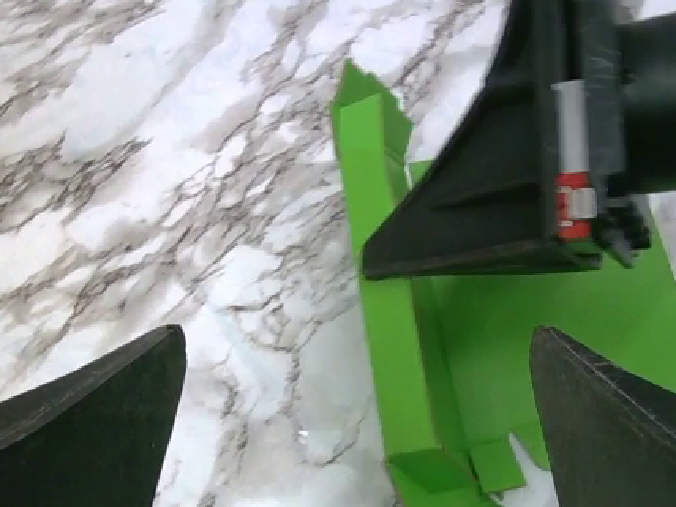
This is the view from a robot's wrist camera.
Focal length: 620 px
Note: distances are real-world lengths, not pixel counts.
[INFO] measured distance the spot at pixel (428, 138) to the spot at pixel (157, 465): 288 millimeters
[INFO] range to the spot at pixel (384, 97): 273 millimeters
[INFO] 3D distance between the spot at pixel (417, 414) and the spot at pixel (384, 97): 139 millimeters
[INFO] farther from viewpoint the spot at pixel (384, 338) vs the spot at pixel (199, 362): the spot at pixel (199, 362)
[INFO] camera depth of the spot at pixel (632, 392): 97 millimeters
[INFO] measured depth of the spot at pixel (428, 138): 380 millimeters
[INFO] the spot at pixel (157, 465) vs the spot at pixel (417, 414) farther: the spot at pixel (417, 414)
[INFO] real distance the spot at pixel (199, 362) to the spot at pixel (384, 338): 131 millimeters
